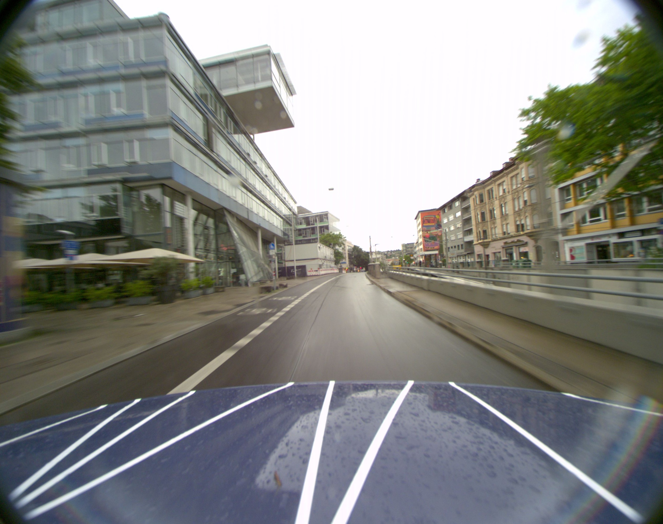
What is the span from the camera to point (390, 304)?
9039 millimetres

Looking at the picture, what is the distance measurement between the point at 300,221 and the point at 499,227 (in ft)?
170

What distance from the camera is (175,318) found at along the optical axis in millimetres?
8314

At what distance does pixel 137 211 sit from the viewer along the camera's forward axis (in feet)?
55.1

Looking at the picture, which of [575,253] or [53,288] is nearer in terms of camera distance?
[53,288]

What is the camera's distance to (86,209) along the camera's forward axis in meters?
15.7

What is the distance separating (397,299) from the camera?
9608 mm

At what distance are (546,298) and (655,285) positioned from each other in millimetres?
9703

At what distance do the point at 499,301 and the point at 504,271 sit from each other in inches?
621

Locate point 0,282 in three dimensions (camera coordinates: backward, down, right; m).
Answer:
(-5.40, 0.42, -7.72)

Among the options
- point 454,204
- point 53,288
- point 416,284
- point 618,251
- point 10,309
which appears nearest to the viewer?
point 10,309

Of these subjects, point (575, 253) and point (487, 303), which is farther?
point (575, 253)

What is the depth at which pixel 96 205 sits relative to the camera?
17.7m

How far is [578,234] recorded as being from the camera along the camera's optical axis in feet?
91.3

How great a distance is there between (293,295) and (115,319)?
24.7 ft

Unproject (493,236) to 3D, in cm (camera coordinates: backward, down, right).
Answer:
(-4489, -545, 3088)

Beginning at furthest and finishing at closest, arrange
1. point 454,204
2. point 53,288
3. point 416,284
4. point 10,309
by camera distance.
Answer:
point 454,204 → point 53,288 → point 416,284 → point 10,309

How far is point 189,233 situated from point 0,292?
43.0 ft

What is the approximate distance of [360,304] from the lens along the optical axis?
9262 mm

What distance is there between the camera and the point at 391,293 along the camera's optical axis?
36.4ft

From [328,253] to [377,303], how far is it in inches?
1561

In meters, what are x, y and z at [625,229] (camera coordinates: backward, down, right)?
(-23.18, -3.54, 29.13)
